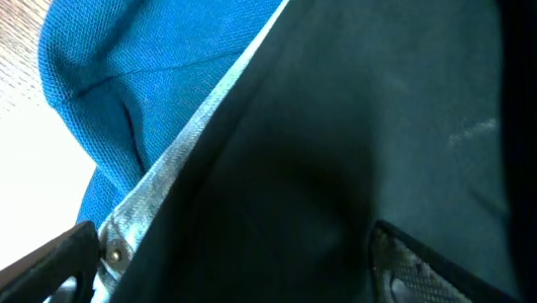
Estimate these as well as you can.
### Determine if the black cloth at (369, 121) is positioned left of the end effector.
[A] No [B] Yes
A

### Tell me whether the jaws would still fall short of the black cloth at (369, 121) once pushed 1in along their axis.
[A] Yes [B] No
A

